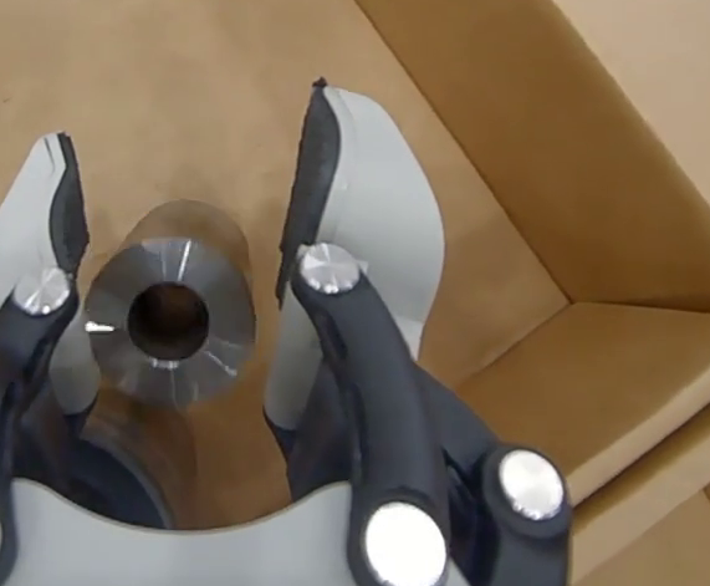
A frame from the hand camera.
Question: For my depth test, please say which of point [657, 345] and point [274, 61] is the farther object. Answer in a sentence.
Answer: It would be point [274, 61].

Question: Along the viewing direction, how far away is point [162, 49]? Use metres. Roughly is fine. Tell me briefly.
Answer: About 0.17 m from the camera.

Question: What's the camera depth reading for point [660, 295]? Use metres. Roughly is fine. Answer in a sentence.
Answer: I'd estimate 0.16 m.

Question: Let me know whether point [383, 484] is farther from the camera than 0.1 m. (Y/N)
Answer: N

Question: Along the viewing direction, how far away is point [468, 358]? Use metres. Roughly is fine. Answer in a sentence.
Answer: Point [468, 358] sits about 0.19 m away.

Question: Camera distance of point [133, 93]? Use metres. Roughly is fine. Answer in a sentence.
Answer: Point [133, 93] sits about 0.17 m away.

